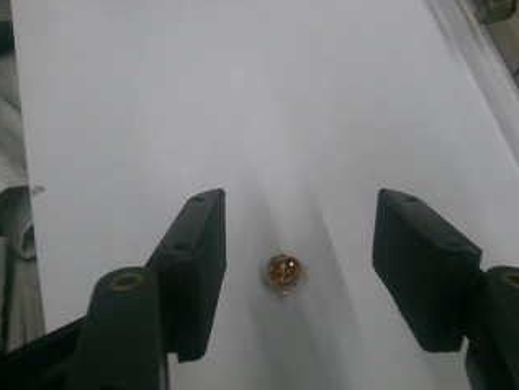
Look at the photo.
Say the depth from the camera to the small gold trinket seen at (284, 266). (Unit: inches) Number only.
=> 4.9
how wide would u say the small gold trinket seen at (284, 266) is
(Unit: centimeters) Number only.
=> 1.1
